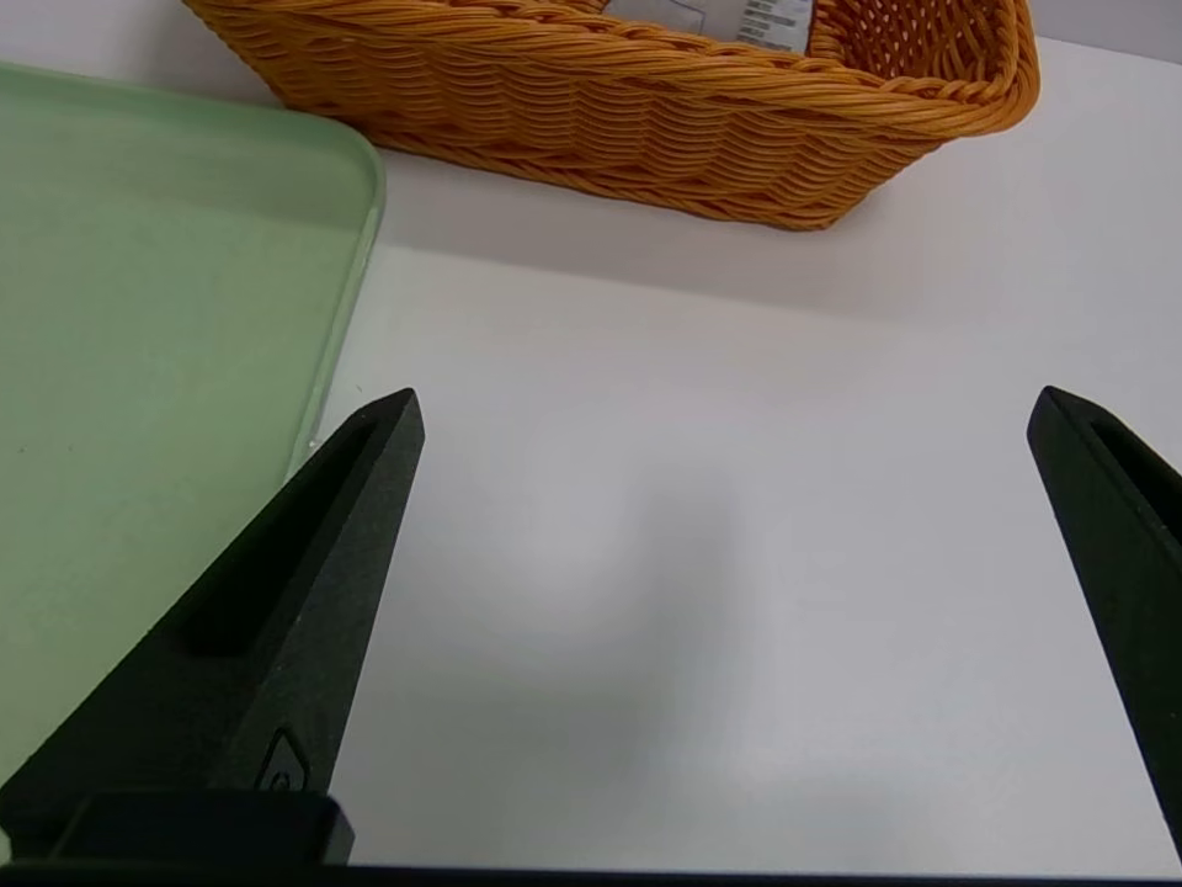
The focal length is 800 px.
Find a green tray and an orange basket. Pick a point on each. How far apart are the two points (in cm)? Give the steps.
Green tray: pixel (120, 229), depth ≈ 27.3 cm
Orange basket: pixel (568, 96), depth ≈ 26.3 cm
Difference in the image plane ≈ 16.1 cm
Depth difference = 27.3 - 26.3 = 1.0 cm
Distance = sqrt(difference in the image plane^2 + depth difference^2) = sqrt(16.1^2 + 1.0^2) = 16.1 cm
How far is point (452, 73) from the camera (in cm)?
25.6
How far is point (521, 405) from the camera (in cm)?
26.5
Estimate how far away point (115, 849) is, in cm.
5.6
